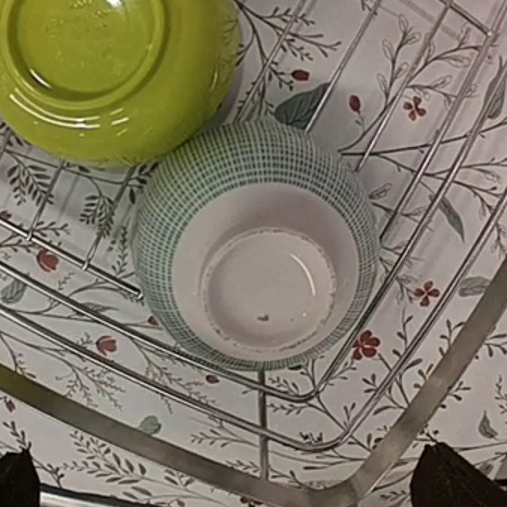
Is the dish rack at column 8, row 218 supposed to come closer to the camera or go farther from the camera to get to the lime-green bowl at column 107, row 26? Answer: Closer
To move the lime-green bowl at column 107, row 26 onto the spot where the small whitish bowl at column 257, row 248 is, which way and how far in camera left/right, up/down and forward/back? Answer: Right 5.1 centimetres, down 7.5 centimetres, forward 1.1 centimetres
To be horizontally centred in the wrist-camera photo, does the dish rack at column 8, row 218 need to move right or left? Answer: Right
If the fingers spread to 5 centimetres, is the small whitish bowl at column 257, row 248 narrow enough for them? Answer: No
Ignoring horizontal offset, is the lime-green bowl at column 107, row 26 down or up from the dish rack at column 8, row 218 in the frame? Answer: Up
